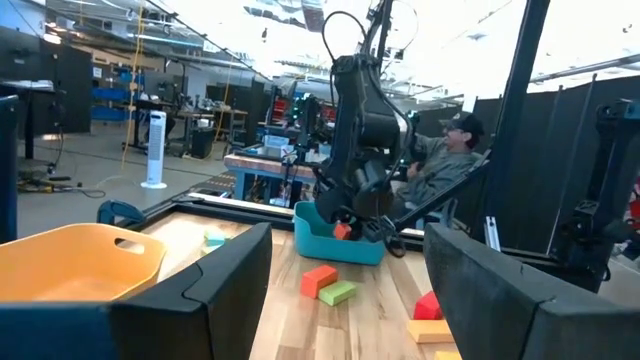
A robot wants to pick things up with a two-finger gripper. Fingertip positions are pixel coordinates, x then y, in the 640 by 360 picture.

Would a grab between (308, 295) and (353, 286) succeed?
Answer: Yes

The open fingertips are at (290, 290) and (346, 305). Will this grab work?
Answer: No

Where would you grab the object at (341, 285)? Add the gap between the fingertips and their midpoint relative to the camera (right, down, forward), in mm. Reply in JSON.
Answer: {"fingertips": [[298, 283], [352, 297]], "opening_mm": 88, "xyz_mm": [5, 169, 509]}

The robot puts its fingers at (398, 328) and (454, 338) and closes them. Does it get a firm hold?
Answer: Yes

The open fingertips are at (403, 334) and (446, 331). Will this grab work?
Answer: Yes

